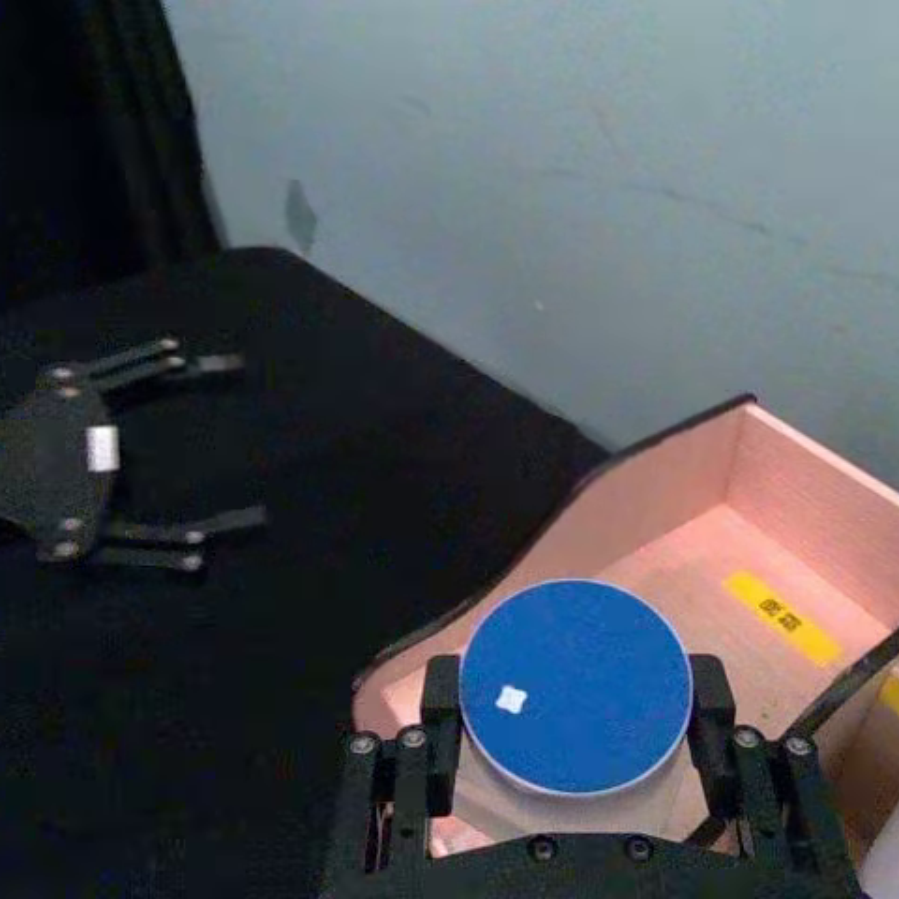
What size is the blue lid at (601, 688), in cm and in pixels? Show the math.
Physical size ≈ 4.5 cm
Edges: (461, 688), (692, 688)
Size in pixels = 692 - 461 = 231 px
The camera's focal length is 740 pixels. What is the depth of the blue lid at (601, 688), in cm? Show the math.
Distance from the camera = focal length × physical size / size in pixels = 740 × 4.5 / 231 = 14.4 cm
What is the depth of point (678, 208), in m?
0.38
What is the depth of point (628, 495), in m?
0.29
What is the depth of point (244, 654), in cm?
36.8
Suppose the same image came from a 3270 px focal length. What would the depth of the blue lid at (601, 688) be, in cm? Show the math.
Distance from the camera = focal length × physical size / size in pixels = 3270 × 4.5 / 231 = 63.7 cm
